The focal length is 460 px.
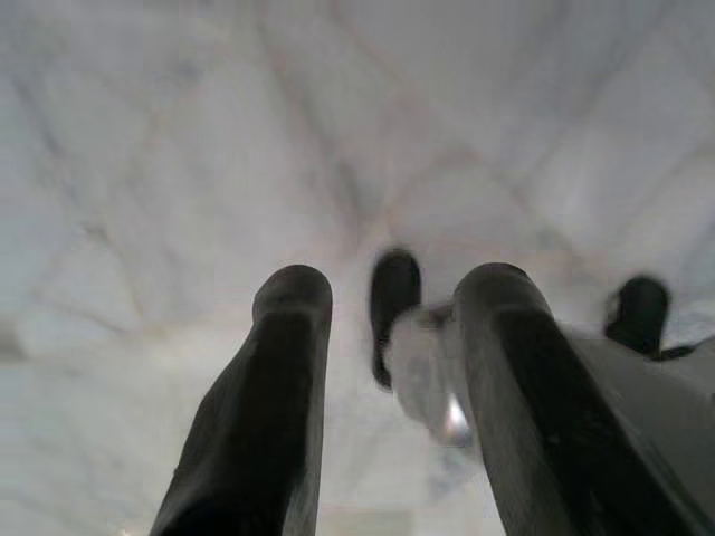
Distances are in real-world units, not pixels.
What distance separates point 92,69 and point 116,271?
0.266 meters

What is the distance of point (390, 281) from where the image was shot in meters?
0.605

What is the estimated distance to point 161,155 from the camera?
59.9 cm

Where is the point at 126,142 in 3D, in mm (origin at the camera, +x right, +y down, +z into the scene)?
(-311, -167, 597)

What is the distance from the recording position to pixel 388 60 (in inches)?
22.64

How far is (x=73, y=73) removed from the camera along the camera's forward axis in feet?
1.916

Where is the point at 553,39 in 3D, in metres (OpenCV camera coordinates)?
(0.244, -0.290, 0.571)

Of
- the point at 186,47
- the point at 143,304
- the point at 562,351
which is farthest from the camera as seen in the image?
the point at 143,304

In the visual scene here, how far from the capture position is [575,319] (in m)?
0.632

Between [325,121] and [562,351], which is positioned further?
[325,121]

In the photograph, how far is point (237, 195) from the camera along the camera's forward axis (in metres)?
0.607

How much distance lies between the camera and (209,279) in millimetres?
626

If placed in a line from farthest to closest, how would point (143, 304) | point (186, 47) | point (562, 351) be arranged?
point (143, 304), point (186, 47), point (562, 351)

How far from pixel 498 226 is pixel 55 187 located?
1.974ft

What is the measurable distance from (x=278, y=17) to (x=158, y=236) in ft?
1.074

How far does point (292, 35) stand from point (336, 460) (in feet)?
1.938

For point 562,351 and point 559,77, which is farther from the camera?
point 559,77

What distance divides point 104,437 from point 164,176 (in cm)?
39.6

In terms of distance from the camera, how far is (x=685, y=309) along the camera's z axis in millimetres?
629

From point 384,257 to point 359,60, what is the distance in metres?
0.256

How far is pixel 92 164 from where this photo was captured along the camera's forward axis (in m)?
0.603

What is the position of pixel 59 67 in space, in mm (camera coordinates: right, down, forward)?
(-392, -260, 583)
